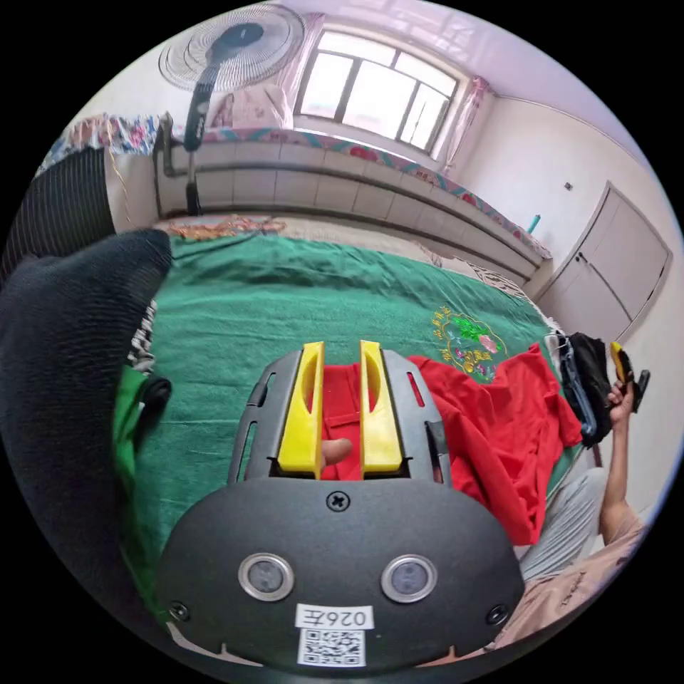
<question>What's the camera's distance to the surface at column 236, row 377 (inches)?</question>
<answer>about 13.8in</answer>
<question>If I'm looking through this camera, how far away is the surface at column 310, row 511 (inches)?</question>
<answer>about 1.8in</answer>
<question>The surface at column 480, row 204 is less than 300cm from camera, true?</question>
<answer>yes</answer>
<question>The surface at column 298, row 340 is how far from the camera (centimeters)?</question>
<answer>about 43.1cm</answer>
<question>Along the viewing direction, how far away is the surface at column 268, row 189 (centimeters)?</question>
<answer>about 113.4cm</answer>
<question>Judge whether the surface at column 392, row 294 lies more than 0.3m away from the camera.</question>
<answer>yes</answer>
